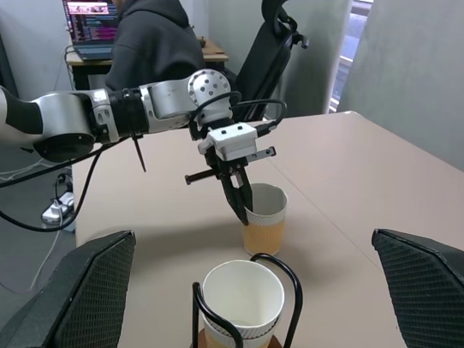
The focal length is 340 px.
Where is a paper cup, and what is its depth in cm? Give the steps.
Location: (264, 231)
Edge pixels: (247, 218), (284, 222)
Span in the image = √((284 - 247)² + (222 - 218)²) = 37 px
Actual span ≈ 4.9 cm
Distance = focal length · actual span / span in the image = 340 · 4.9 / 37 = 45.0 cm
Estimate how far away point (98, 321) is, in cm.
7.4
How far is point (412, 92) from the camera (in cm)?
93.4
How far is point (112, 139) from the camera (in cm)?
41.4
